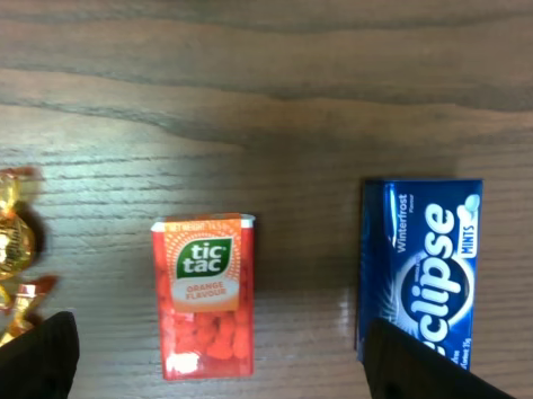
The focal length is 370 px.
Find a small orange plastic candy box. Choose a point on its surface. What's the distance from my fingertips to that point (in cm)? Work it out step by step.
Where the fingertips would meet: at (213, 339), depth ≈ 9.6 cm
Small orange plastic candy box: at (202, 242), depth ≈ 13.6 cm
Forward = object depth − fingertip depth = 13.6 − 9.6 = 4.0 cm
Right of the fingertips ≈ -0.4 cm
Down from the fingertips ≈ -2.1 cm
Total distance = √(forward² + right² + down²) = √(4.0² + (-0.4)² + (-2.1)²) = 4.5 cm
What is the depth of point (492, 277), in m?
0.165
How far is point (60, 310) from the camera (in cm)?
15.4
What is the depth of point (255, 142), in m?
0.152
